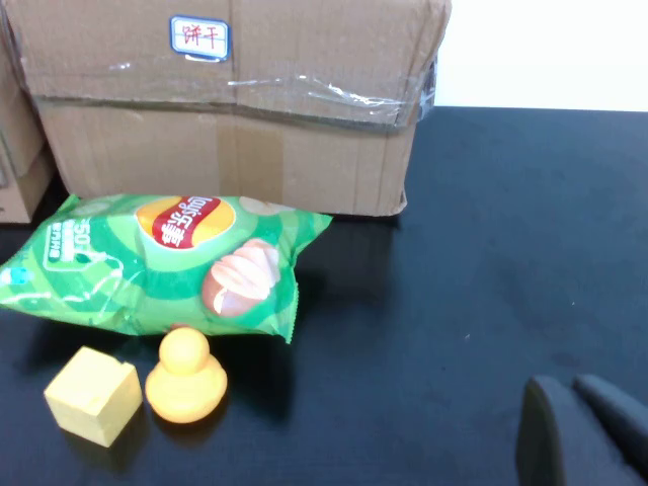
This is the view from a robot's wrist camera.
Is the yellow duck near (185, 377) less than 64 centimetres out from the lens?

Yes.

Give me the depth of the loose chip bag near (162, 263). In cm, please. Number only.

38.3

Compute the depth of the point at (133, 63) in camera coordinates. In cm, please. Number only.

41.8

dist the yellow cube near (93, 395) to the point at (262, 34) in cm? Number only.

24.4

